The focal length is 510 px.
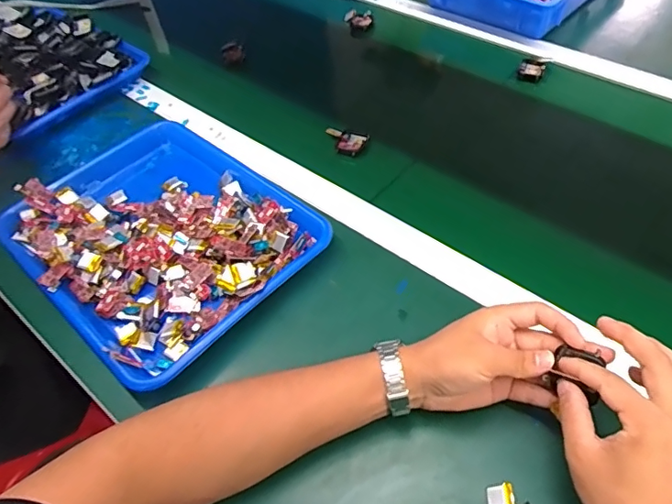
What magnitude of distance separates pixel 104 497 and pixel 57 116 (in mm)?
576

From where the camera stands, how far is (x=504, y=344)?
398 millimetres

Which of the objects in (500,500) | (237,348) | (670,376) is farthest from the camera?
(237,348)

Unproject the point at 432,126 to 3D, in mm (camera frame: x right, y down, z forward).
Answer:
(296, -382, 1544)

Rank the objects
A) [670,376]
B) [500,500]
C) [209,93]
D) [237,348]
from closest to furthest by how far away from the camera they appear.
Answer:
1. [670,376]
2. [500,500]
3. [237,348]
4. [209,93]

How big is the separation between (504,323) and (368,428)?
0.143 m

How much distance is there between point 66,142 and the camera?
0.740 m

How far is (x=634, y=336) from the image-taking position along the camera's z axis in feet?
1.121

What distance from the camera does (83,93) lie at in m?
0.762

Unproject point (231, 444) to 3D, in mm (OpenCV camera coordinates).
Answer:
(-74, 139, 376)

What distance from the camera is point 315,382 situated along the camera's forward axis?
15.85 inches

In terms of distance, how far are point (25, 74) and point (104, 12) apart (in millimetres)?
278

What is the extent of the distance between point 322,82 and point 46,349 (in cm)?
97.7

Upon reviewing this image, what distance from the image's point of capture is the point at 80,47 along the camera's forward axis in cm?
82.3

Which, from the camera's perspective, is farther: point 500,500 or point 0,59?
point 0,59

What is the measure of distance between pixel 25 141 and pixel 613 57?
85.1 centimetres

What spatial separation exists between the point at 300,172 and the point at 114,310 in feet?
1.133

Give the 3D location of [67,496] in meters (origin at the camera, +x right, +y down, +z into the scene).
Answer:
(-0.170, 0.156, 0.341)

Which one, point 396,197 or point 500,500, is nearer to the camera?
point 500,500

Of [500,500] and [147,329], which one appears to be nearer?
[500,500]

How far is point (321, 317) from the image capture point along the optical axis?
0.515 meters

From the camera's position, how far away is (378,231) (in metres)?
0.834

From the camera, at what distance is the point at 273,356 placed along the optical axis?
1.647ft
